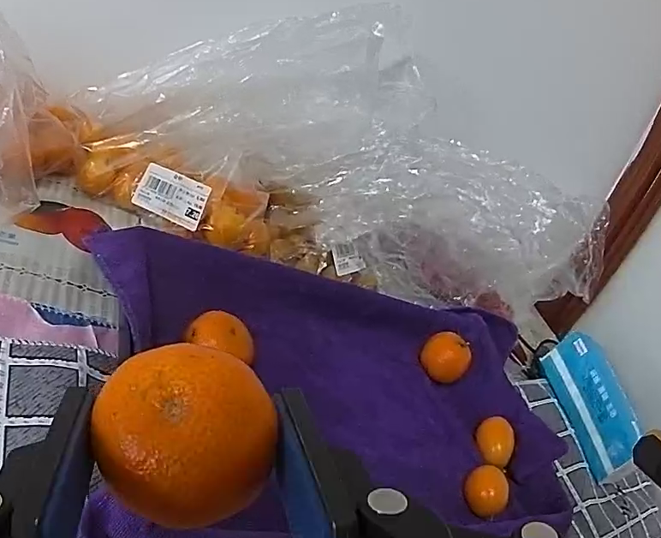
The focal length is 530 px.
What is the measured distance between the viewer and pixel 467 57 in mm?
520

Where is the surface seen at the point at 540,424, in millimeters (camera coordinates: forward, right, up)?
(400, 180, -123)

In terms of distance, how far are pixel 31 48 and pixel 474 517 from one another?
1.657ft

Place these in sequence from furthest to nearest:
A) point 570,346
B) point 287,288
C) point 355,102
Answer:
point 570,346, point 355,102, point 287,288

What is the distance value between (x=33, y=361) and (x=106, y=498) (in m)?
0.096

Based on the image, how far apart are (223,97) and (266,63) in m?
0.044

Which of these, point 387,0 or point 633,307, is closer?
point 387,0

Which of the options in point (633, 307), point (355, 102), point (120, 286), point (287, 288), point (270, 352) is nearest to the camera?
point (120, 286)

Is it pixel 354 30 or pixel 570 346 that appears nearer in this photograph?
pixel 354 30

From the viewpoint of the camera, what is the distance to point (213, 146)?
40.3cm

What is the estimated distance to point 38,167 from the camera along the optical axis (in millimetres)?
351

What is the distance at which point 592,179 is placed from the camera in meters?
0.700

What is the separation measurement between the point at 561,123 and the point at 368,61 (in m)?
0.353

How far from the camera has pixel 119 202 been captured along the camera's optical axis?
0.384 m

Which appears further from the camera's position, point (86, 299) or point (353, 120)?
point (353, 120)

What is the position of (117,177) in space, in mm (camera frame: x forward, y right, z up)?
(382, -164, 72)

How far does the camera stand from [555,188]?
15.49 inches

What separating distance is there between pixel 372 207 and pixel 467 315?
0.143m

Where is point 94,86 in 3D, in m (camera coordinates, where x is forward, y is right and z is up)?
(0.401, -0.196, 0.160)

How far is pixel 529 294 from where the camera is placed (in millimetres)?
633

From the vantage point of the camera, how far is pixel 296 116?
433 mm

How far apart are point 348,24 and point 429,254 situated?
0.686ft

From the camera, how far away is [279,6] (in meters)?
0.428
